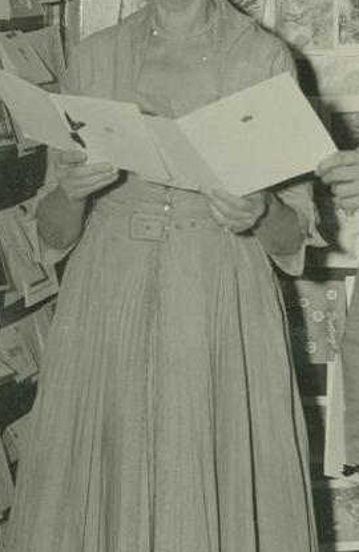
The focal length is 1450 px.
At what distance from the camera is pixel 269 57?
2374 millimetres

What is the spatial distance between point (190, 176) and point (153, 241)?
0.73ft

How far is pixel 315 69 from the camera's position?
3047 millimetres

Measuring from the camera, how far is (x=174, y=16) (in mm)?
2386

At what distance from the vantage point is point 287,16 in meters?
3.02

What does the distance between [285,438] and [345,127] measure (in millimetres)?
892

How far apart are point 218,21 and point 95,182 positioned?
0.37 meters

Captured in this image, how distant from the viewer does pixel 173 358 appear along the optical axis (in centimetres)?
233

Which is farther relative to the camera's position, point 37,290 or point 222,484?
point 37,290

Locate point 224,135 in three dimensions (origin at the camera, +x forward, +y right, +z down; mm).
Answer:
(2025, 62, -197)

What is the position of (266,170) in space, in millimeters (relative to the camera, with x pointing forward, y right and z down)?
(2103, 126, -152)

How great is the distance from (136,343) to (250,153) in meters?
0.43

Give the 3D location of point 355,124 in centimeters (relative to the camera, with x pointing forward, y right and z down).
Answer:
(305, 37, -32)

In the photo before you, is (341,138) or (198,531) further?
(341,138)

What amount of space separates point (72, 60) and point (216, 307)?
503 mm

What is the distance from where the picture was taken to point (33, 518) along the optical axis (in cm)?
242

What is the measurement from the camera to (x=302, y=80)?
10.0 feet

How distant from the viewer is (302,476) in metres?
2.43

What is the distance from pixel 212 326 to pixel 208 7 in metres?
0.53

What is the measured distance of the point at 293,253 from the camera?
2401 mm
